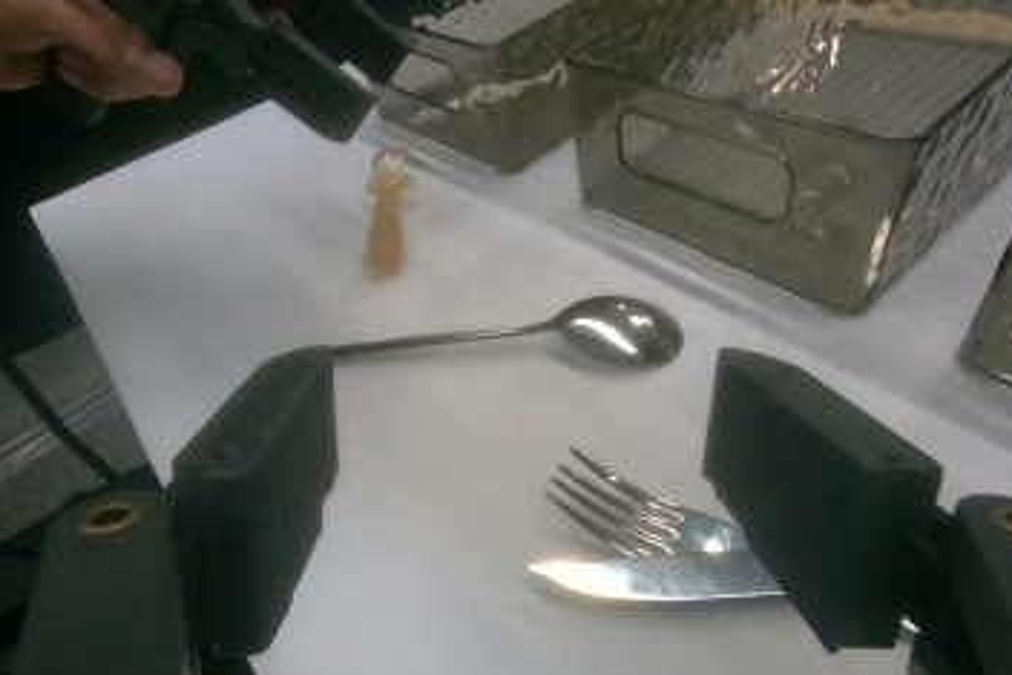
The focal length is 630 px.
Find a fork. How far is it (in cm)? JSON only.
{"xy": [642, 524], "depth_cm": 20.2}
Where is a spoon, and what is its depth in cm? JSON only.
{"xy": [616, 326], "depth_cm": 25.8}
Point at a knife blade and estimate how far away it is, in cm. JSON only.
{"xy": [679, 578], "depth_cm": 18.4}
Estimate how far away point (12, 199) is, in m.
1.092
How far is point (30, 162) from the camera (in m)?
1.066
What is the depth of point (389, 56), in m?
0.286
